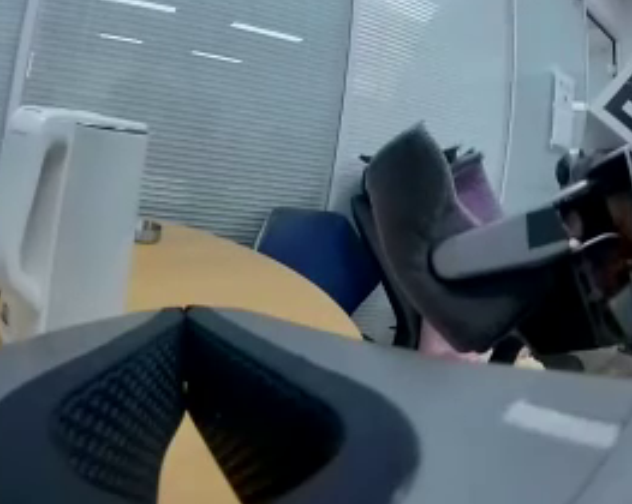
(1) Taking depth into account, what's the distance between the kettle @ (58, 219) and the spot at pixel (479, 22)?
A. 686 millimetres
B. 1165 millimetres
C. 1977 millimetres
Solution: C
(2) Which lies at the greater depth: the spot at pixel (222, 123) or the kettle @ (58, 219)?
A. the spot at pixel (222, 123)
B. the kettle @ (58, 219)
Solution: A
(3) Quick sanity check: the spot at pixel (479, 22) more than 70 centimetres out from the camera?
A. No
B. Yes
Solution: B
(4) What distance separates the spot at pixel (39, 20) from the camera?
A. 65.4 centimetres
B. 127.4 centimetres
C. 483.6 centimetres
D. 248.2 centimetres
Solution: A
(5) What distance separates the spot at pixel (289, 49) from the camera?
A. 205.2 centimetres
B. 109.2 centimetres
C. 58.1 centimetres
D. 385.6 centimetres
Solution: B
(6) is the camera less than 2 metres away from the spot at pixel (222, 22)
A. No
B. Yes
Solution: B
